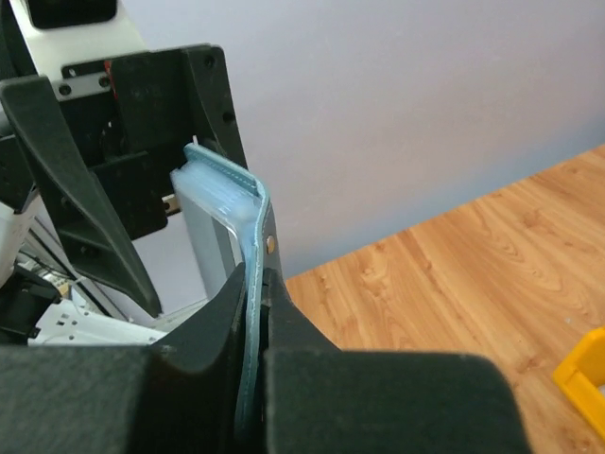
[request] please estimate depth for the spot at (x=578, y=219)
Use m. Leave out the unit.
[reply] 0.627
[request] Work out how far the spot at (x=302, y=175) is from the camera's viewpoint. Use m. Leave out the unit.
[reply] 0.711
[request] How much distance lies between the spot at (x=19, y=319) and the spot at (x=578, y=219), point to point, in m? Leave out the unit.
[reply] 0.754
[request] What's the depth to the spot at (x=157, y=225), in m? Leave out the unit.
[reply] 0.241
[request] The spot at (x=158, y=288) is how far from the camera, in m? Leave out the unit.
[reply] 0.782
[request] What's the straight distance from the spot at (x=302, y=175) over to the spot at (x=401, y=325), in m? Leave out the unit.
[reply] 0.295
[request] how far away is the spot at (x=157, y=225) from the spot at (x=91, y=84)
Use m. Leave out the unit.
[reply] 0.085
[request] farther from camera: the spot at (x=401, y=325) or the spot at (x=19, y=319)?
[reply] spot at (x=401, y=325)
